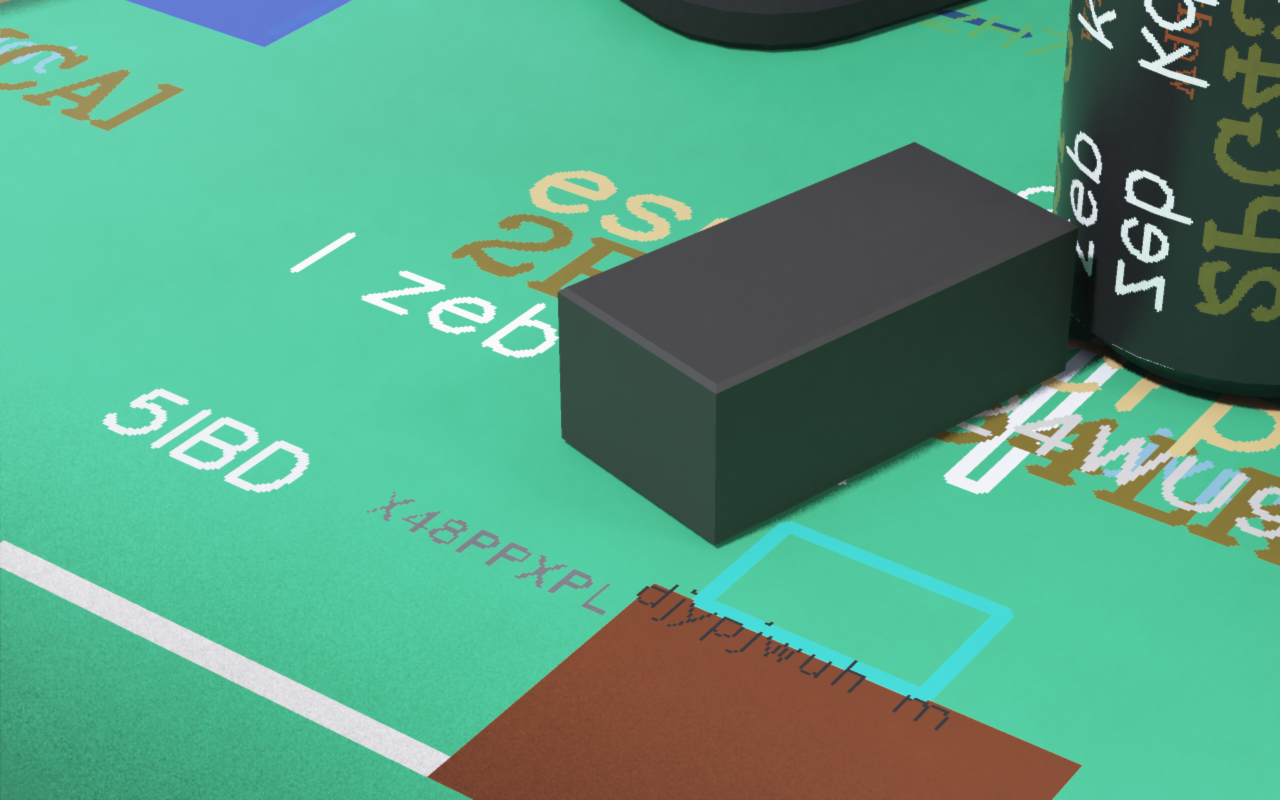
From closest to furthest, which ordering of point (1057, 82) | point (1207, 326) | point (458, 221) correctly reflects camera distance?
point (1207, 326)
point (458, 221)
point (1057, 82)

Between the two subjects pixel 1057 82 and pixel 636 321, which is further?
pixel 1057 82

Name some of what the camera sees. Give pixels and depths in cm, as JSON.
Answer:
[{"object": "box", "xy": [813, 337], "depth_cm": 36.4}]

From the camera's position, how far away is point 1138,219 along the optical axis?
385 millimetres

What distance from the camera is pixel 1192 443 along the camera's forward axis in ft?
1.273

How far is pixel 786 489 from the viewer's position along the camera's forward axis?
0.372 metres

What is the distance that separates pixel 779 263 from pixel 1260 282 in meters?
0.066

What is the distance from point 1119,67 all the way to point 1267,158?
24 millimetres

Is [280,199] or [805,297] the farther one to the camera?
[280,199]

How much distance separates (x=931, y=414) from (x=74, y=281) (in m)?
0.136

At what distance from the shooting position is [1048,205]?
445 millimetres

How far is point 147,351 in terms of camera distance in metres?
0.410

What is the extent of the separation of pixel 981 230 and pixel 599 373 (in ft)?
0.192

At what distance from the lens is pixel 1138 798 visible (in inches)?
12.82

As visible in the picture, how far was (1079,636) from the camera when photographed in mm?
351

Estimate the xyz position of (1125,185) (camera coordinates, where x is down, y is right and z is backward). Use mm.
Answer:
(-30, 68, -385)

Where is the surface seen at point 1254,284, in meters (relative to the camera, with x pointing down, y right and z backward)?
(-0.016, 0.085, -0.381)

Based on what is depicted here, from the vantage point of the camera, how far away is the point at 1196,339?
15.30 inches
